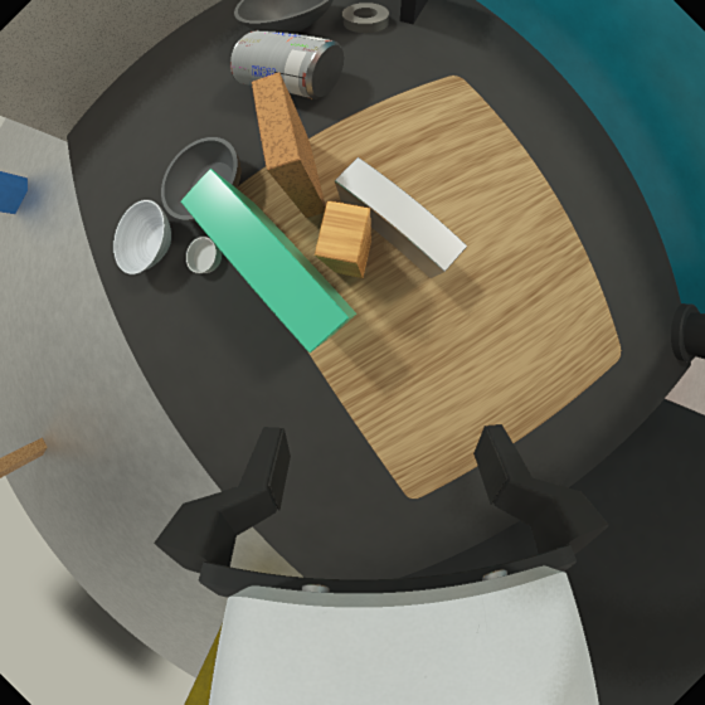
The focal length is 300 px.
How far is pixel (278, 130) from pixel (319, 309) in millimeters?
128 mm
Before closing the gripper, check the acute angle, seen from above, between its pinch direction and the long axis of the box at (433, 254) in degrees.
41°
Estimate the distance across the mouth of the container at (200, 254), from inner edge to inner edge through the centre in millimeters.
37 mm
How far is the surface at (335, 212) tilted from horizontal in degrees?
0°
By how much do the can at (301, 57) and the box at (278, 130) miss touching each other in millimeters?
45 mm
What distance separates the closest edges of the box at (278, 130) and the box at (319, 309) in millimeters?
27 mm
